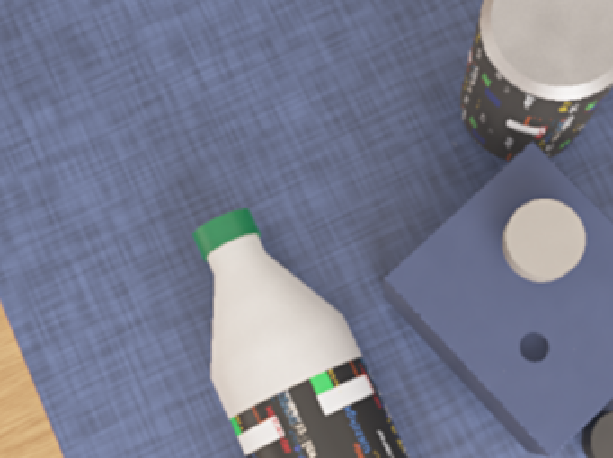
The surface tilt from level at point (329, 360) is 37°.
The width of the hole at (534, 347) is 13mm.
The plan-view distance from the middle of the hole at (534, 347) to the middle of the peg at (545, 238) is 45mm.
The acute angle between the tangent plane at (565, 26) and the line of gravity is 90°.
